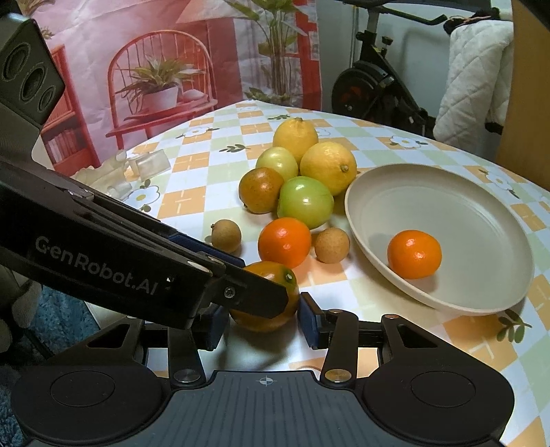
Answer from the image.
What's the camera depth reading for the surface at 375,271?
I'd estimate 18.3 centimetres.
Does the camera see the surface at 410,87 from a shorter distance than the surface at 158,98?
No.
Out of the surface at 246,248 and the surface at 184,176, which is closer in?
I'd say the surface at 246,248.
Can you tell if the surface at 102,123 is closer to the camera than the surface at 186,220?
No.
